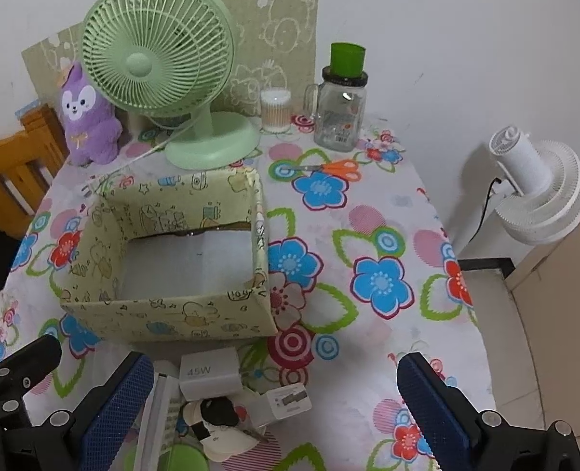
Which is at less depth: the spot at (180, 247) or the spot at (524, 351)? Tell me briefly.
That's the spot at (180, 247).
The spot at (120, 148) is less than 30 cm from camera, true?
no
how far the spot at (180, 247) from the spot at (65, 85)
Report lengths in centimeters. Tell me briefly.
Somewhere around 43 cm.
Depth of the spot at (65, 85) from the viewer? Report lengths in centimeters. Tell me briefly.
The depth is 40 cm.
Which of these is closer to the viewer: the spot at (216, 461) or the spot at (168, 63)? Tell me briefly.
That's the spot at (216, 461).
